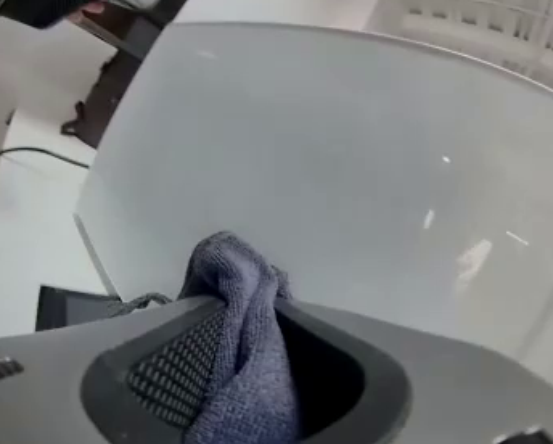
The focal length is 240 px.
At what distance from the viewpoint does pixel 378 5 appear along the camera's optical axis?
123.3cm

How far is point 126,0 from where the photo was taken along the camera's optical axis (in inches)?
4.21

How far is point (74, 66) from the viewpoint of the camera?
18.67 inches

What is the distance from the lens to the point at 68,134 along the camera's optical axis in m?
0.46

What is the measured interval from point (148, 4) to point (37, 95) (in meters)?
0.63

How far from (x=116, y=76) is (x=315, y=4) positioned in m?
1.30

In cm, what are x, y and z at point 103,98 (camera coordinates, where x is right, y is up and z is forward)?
(-45.1, 30.5, 48.2)

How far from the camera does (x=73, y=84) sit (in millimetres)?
492

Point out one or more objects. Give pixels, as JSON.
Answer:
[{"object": "cloth", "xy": [237, 388]}]

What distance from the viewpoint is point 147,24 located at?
0.34m

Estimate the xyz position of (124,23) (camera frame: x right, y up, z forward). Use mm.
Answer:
(-295, 377, 315)

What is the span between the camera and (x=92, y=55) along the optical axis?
49.5cm

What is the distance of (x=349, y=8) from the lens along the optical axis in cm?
128.3
